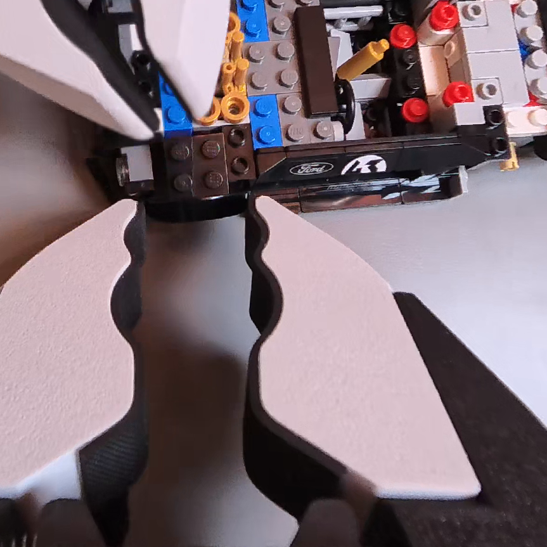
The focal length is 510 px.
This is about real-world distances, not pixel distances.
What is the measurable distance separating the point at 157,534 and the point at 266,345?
0.312 ft

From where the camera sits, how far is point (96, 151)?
0.146 m

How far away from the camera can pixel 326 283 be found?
0.100 meters

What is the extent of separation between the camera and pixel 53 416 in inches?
2.72

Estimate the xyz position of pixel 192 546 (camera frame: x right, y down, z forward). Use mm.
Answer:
(-25, 78, 150)

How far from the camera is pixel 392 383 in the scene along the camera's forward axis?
8.2 cm

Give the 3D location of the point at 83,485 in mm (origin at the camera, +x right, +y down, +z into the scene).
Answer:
(-26, 28, 67)

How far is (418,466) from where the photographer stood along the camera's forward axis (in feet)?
0.231

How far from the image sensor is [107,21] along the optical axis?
5.08 inches

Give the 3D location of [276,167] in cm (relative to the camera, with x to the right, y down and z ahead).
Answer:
(0.0, -2.9, 13.7)

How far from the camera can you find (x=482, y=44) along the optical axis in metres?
0.153

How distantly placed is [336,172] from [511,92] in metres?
0.055

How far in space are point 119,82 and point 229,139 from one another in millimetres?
44

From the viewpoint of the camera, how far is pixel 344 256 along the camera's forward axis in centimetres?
10.7

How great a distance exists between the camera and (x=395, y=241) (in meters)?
0.170
